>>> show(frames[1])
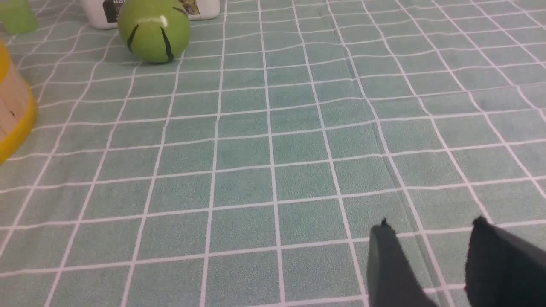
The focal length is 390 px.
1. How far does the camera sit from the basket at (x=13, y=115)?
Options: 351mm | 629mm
351mm
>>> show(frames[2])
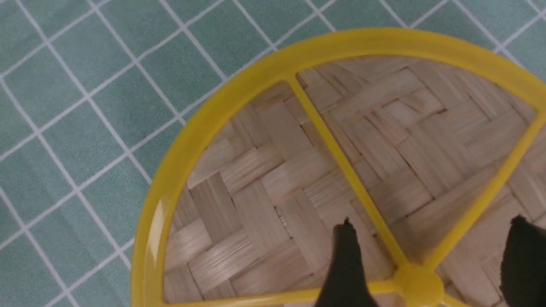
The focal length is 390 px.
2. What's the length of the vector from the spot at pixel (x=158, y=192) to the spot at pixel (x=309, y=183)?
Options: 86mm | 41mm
86mm
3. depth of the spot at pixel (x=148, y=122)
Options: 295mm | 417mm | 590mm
295mm
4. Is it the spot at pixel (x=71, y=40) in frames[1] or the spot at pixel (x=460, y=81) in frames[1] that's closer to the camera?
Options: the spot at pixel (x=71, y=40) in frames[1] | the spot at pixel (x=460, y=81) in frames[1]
the spot at pixel (x=460, y=81) in frames[1]
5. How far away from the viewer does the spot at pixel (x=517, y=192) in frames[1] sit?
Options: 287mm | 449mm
287mm
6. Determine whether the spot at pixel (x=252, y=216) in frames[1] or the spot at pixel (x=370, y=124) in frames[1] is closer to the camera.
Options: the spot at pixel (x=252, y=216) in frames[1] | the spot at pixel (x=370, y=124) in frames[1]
the spot at pixel (x=252, y=216) in frames[1]
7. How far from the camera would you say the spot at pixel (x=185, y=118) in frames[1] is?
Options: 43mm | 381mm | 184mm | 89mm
381mm
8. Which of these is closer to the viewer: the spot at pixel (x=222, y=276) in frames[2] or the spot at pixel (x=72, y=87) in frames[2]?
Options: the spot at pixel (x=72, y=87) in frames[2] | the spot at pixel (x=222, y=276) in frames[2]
the spot at pixel (x=222, y=276) in frames[2]
